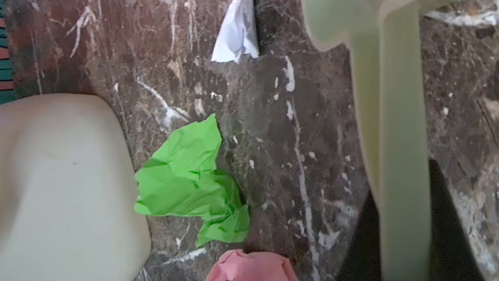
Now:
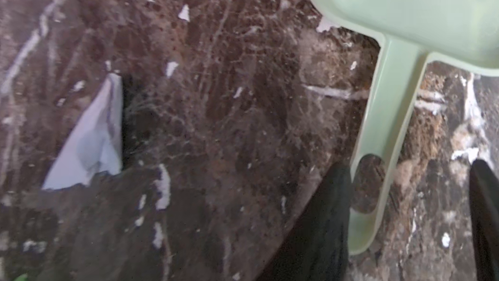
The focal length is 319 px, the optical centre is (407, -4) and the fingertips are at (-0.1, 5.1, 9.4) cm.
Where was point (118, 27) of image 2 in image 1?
out of view
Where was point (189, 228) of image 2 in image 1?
[310, 110]
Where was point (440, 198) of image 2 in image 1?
out of view
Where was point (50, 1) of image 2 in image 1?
out of view
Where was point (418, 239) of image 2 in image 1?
out of view
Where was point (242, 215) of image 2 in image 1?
[350, 111]
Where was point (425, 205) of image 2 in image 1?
out of view
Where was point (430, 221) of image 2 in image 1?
out of view
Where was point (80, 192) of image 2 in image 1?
[236, 66]
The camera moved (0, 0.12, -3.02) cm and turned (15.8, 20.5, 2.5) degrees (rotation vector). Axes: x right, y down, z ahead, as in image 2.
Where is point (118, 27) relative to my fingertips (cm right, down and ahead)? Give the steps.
Match in image 1: out of view, so can't triangulate
Depth by eye ~ 17.7 cm
Right of the camera = (x - centre x) * depth / focal length = (118 - 407) * 17.7 / 319 = -16.0 cm
Down from the camera = (y - centre y) * depth / focal length = (27 - (-4)) * 17.7 / 319 = 1.7 cm
Offset = (right, down, depth) - fingertips = (-16.0, 1.7, 17.7) - (-0.1, 5.1, 9.4) = (-15.9, -3.4, 8.3) cm
Between the fingers? no
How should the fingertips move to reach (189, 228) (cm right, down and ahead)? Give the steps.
Match in image 1: (310, 110)
Lens distortion: small
Corrected for the turn = (310, 110) rotated by (-15.8, -20.5, -2.5) degrees = (137, 276)
Parallax in x = 137 - 189 = -52 px
Pixels from centre = 137 - 407 = -270 px
Depth = (focal length * move right - pixels from centre * move ahead) / parallax = (319 * 0 - (-270) * (-3.02)) / (-52) = (0 - 815.4) / (-52) = -815.4 / (-52) = 15.7 cm
Right of the camera ~ -10.8 cm
Down from the camera ~ 10.7 cm
Offset = (right, down, depth) - fingertips = (-10.8, 10.7, 15.7) - (-0.1, 5.1, 9.4) = (-10.7, 5.6, 6.3) cm
Between the fingers? no
